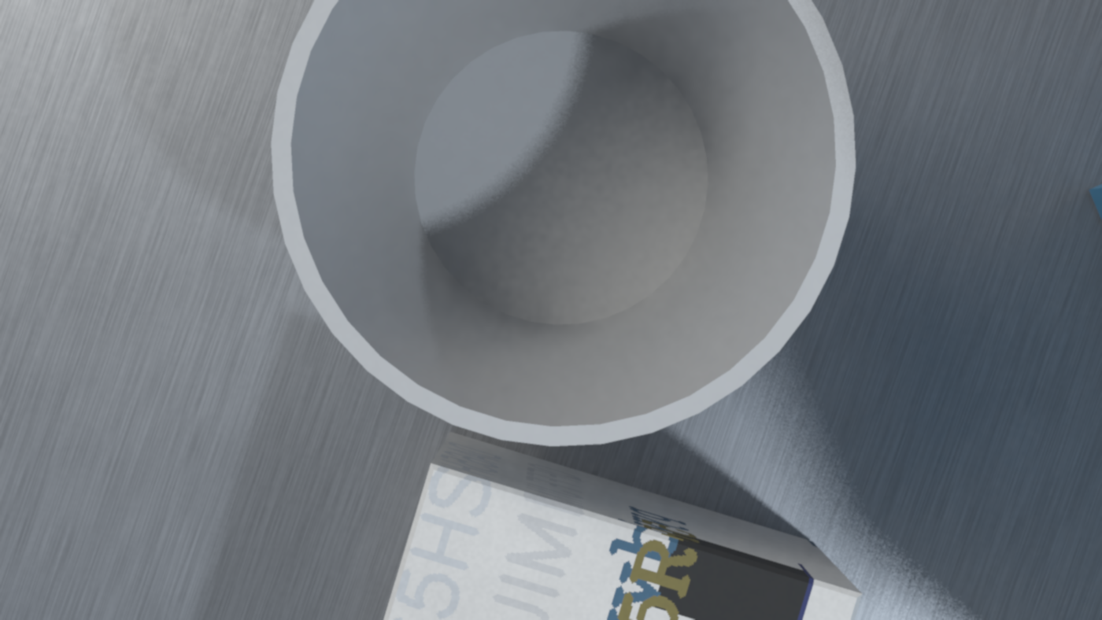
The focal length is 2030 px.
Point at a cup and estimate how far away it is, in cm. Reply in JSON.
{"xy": [563, 200], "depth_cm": 38.9}
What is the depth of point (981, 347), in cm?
39.4
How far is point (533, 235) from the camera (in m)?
0.39
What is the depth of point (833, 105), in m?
0.31
